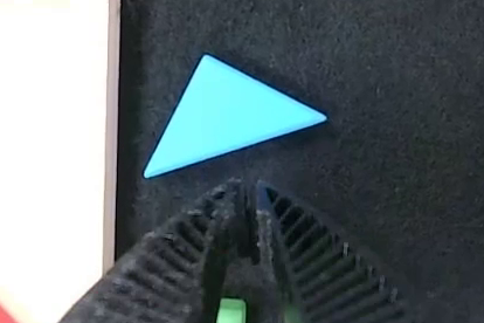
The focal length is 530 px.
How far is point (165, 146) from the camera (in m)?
0.130
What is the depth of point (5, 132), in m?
0.138
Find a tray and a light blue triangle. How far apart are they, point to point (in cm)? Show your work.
Tray: pixel (27, 88), depth ≈ 13.7 cm
Light blue triangle: pixel (227, 126), depth ≈ 13.0 cm
Difference across the image ≈ 5.4 cm
Depth difference = 13.7 - 13.0 = 0.7 cm
Straight-line distance = sqrt(difference across the image^2 + depth difference^2) = sqrt(5.4^2 + 0.7^2) = 5.4 cm
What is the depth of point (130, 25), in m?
0.137
